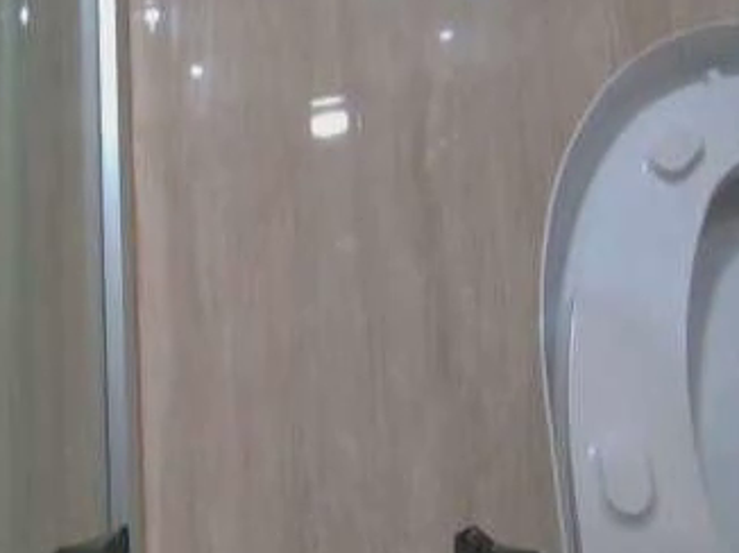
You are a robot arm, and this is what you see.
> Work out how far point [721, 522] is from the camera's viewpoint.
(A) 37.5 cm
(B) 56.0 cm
B
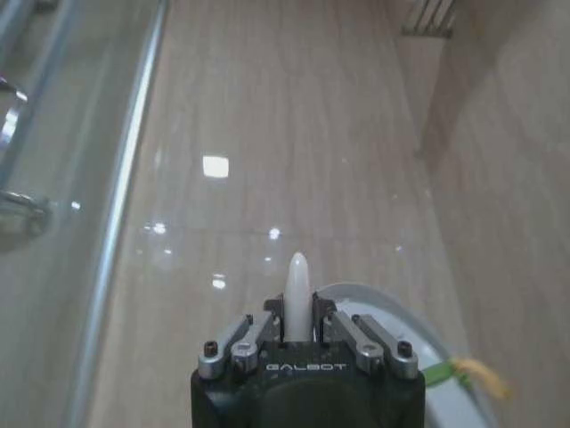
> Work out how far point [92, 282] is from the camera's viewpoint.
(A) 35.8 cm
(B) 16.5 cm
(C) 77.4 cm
C
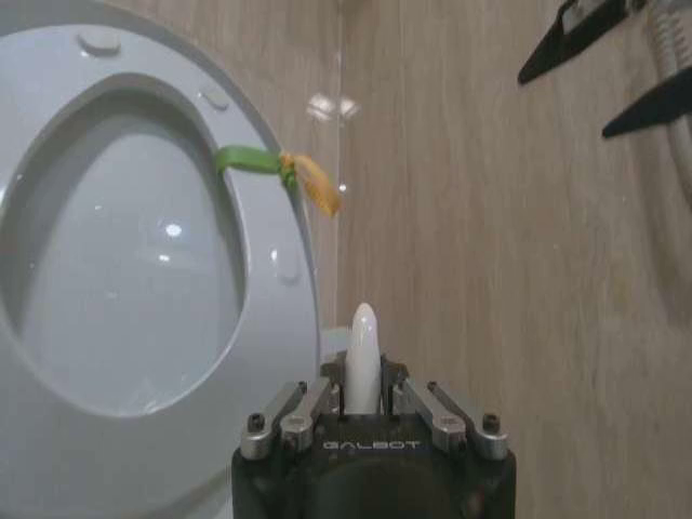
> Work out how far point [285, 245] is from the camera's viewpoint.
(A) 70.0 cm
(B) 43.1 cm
B
